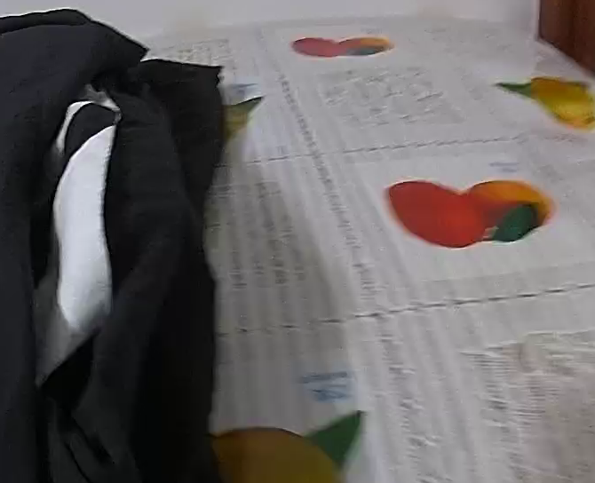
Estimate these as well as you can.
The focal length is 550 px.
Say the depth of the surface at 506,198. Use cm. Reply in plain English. That's 26 cm.
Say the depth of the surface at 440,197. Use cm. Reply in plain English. That's 26 cm.
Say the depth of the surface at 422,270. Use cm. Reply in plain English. That's 22 cm.
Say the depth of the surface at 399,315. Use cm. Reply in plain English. That's 20 cm.
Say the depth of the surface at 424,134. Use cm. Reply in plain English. That's 31 cm.
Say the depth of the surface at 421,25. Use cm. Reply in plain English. That's 49 cm.
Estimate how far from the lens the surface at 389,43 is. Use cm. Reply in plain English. About 44 cm.
